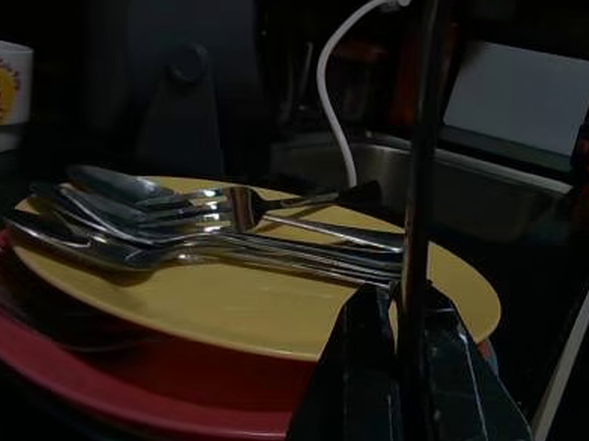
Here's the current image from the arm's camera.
<question>Estimate how far the plates located at (x=222, y=303) lies from the spot at (x=415, y=238) in the physical scene. Report lengths in centimetres. A rough figure will do.</question>
<answer>About 17cm.</answer>
<question>quick check: the spoon handle located at (x=424, y=116) or the plates located at (x=222, y=303) closer to cam?</question>
<answer>The spoon handle.</answer>
<question>Depth reading at the spot at (x=478, y=155)? Report lengths in centimetres. A rough figure will do.</question>
<answer>About 87cm.</answer>
<question>Is the gap between the camera and the spot at (x=415, y=238) smaller than 5.4cm? True or false?</question>
<answer>False.</answer>
